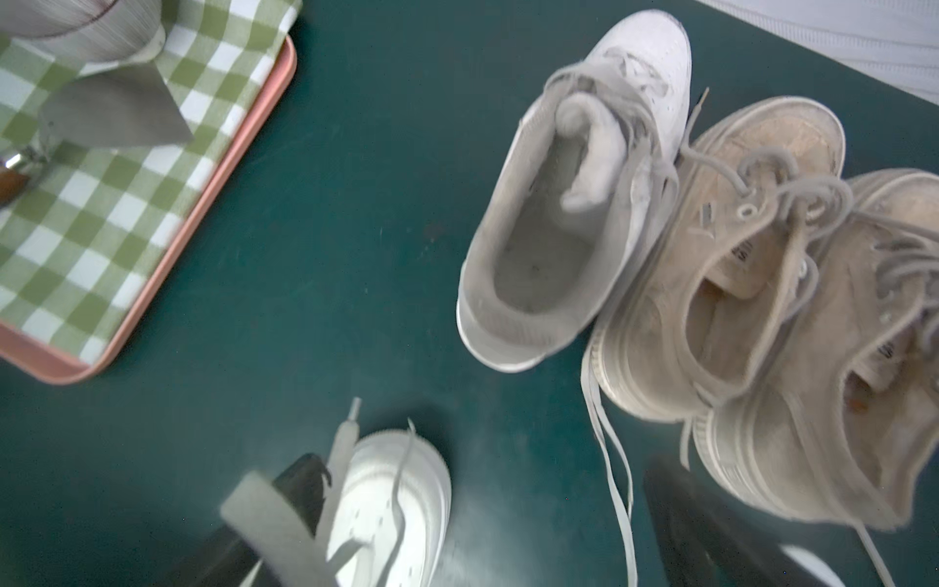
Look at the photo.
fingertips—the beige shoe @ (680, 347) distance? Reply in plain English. The beige shoe @ (680, 347) sits 13.6 centimeters from the gripper's fingertips.
